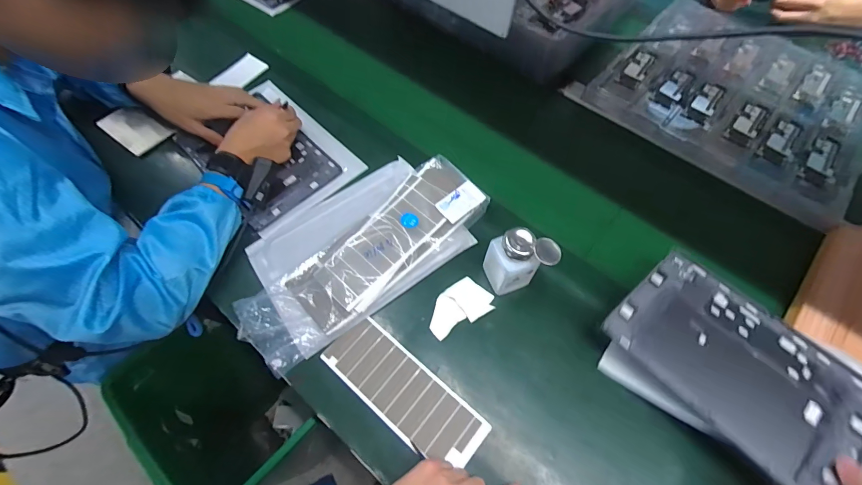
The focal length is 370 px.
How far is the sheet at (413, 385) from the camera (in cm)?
46.8
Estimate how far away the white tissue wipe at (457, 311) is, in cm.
51.0
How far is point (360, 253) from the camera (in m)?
0.515
